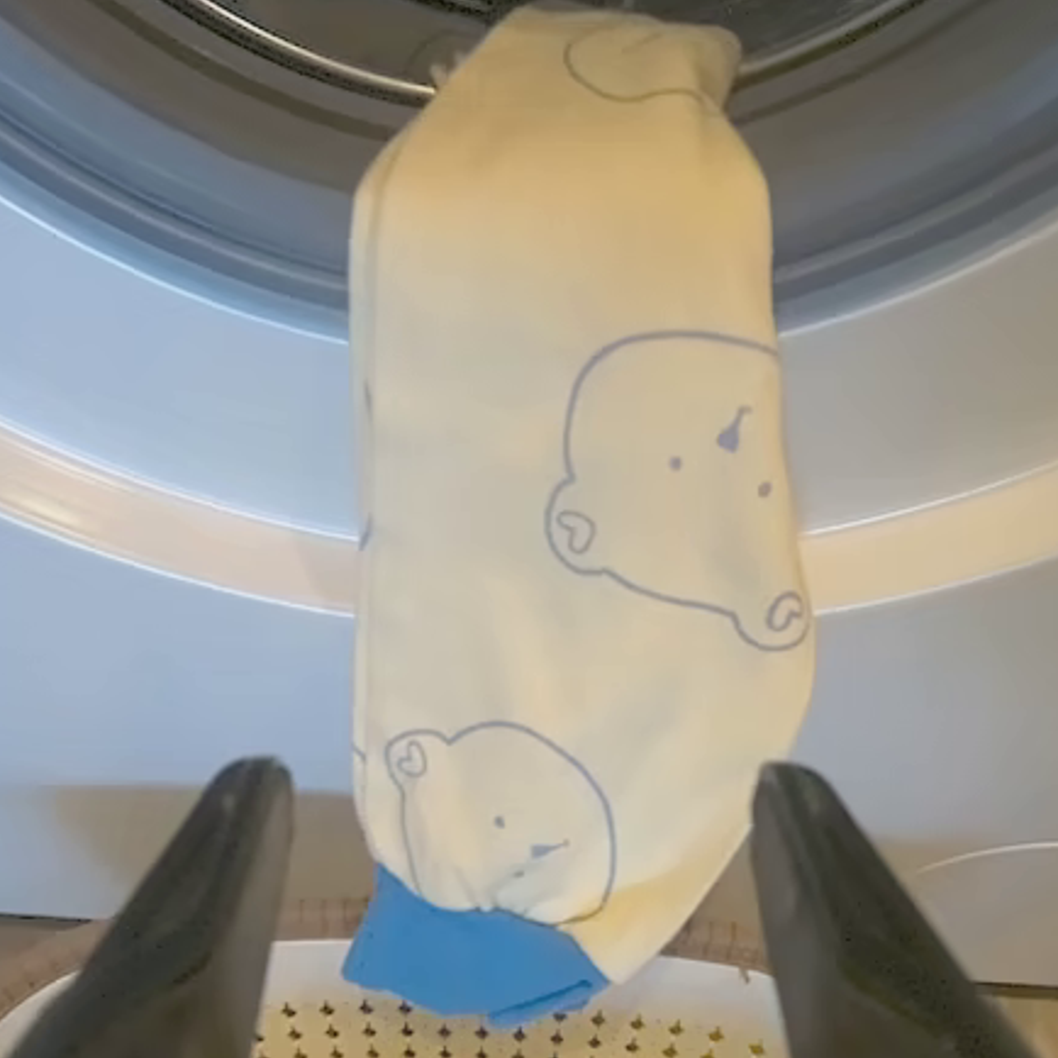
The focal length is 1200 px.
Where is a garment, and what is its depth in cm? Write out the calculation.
Position in the image: (583, 656)
Opposite edges: (580, 998), (584, 11)
Apparent span = sqrt((584 - 580)^2 + (998 - 11)^2) = 987 px
True span: about 23.5 cm
Depth = focal length * true span / apparent span = 1200 * 23.5 / 987 = 28.6 cm
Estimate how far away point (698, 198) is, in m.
0.229
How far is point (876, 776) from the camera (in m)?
0.350
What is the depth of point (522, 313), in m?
0.237
